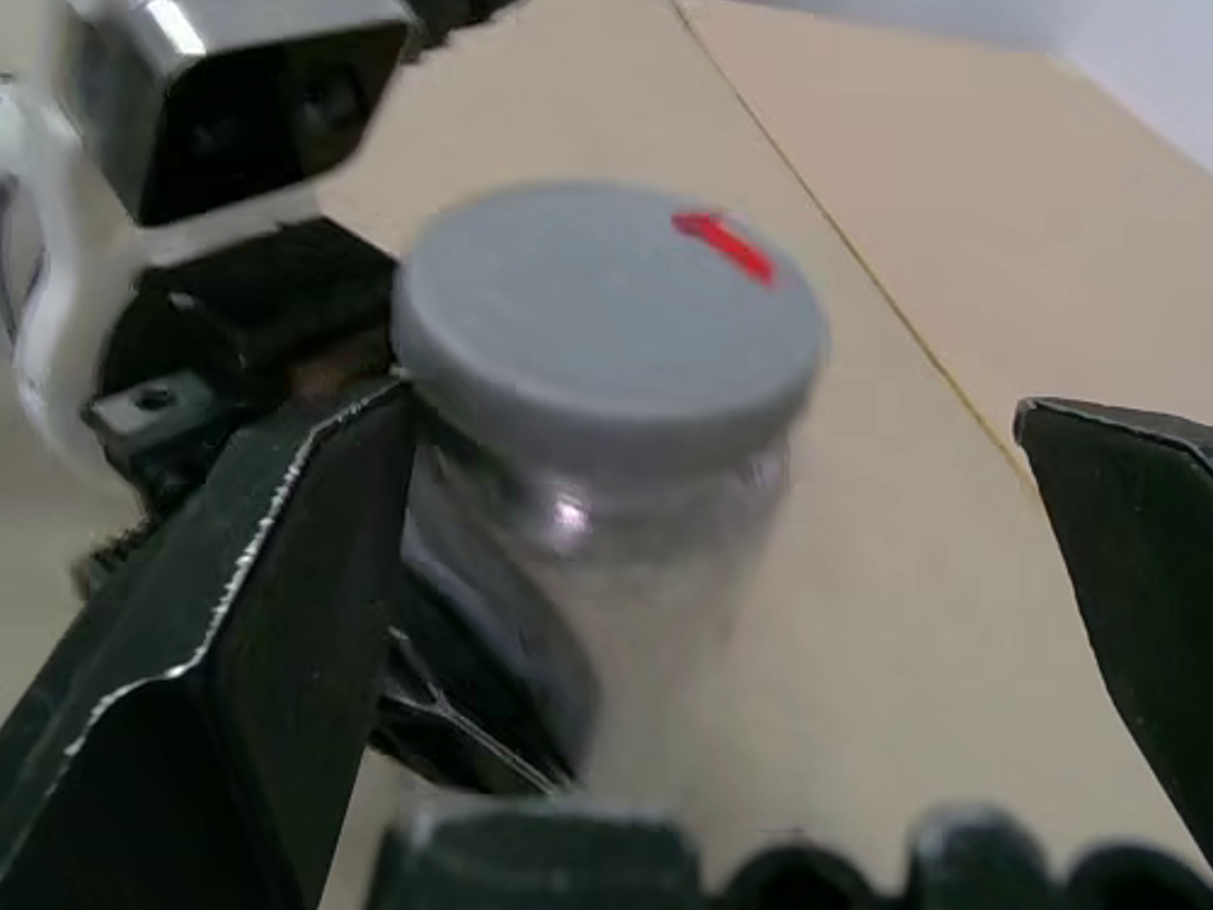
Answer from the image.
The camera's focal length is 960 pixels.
the grey lid width (real):
0.045 metres
